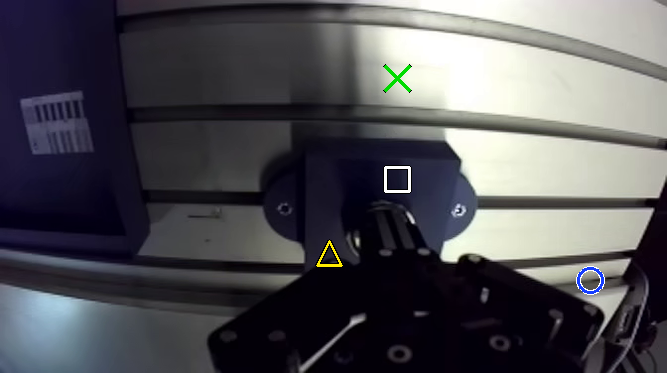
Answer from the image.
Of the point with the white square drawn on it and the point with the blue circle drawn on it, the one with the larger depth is the point with the blue circle drawn on it.
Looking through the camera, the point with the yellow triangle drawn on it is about 19.5 cm away.
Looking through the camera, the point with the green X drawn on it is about 17.8 cm away.
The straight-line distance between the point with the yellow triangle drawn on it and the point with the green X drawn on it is 9.5 cm.
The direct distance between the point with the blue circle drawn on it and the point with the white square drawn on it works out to 21.7 cm.
